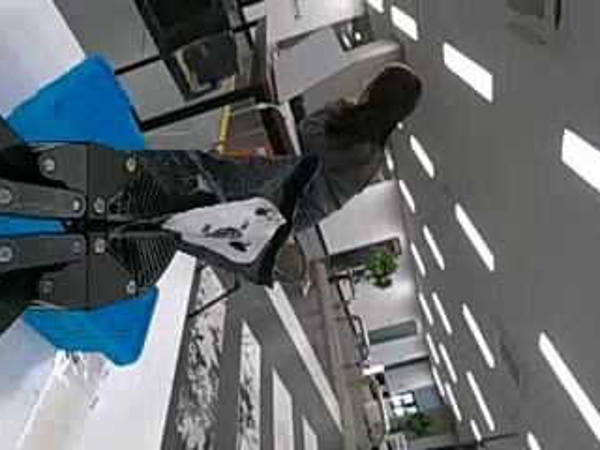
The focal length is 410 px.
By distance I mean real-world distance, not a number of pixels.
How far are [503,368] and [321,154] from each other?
5.954 meters

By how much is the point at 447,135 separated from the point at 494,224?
1.547 m

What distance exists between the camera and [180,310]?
69.3 centimetres

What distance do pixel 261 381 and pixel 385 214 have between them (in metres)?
7.666

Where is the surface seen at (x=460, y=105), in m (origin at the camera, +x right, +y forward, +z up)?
(1.960, 4.914, 1.457)

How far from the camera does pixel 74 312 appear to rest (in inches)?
14.07

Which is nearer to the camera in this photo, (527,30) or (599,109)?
(599,109)

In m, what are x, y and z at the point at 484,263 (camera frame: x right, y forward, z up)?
(2.539, 5.533, -0.529)

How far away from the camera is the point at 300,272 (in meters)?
2.314

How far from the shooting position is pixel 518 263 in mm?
4463

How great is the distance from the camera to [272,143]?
4.367 feet

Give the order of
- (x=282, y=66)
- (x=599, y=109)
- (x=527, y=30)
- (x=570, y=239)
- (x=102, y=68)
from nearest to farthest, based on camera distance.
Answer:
(x=102, y=68) → (x=282, y=66) → (x=599, y=109) → (x=527, y=30) → (x=570, y=239)

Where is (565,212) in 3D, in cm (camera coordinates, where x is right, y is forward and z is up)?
(213.8, 321.5, 9.8)

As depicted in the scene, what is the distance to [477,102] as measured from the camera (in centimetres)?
436.0

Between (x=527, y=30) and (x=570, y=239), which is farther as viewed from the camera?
(x=570, y=239)

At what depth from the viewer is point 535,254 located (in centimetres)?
397.2

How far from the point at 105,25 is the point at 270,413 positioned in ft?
10.017

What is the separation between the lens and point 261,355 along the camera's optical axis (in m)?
3.473

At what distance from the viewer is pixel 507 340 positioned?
5.495m

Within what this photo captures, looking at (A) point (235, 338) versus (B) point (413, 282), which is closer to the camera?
(A) point (235, 338)

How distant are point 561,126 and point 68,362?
339.7 cm

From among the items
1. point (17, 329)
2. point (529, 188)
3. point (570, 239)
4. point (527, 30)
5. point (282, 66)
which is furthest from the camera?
point (529, 188)

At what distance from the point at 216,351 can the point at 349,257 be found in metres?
8.225
